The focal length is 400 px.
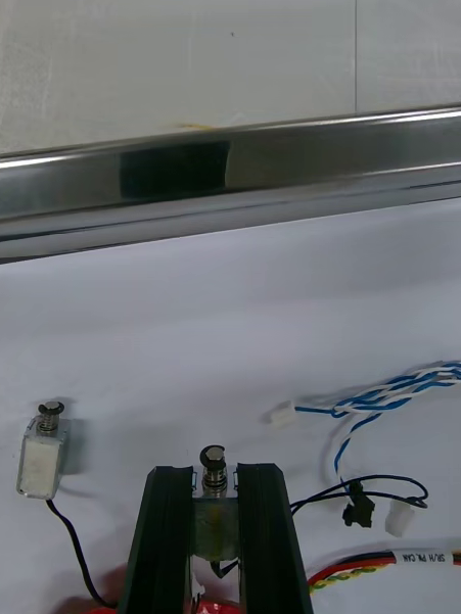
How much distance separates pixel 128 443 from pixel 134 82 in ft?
0.34

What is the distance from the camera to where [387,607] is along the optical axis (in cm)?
17.2

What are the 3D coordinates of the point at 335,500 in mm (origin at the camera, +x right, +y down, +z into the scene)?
(38, 70, 148)

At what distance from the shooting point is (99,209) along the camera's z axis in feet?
0.25

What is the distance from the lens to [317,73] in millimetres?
100

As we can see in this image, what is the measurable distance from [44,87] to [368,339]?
0.373 ft

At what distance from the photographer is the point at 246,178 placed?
7.7 cm

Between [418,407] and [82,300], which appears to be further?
[418,407]

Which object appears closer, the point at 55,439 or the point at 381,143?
the point at 381,143

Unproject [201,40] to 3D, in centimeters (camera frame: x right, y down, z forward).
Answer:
(-0.7, -6.5, 9.4)

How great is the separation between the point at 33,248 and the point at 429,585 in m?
0.20

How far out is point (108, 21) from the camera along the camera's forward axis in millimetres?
90

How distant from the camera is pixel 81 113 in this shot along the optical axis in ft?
0.31

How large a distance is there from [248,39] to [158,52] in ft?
0.07

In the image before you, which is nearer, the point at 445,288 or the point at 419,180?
the point at 419,180

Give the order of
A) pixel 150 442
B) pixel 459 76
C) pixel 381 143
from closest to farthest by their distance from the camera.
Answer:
pixel 381 143
pixel 459 76
pixel 150 442

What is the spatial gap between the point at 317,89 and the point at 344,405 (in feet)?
0.31

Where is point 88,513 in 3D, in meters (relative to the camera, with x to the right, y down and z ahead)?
(-0.048, 0.069, 0.135)

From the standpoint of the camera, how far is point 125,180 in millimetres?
75

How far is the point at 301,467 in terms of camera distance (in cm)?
14.1

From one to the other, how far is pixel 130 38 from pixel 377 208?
0.08 metres

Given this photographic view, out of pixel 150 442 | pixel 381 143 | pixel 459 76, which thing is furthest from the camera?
pixel 150 442

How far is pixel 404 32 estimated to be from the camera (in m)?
0.10
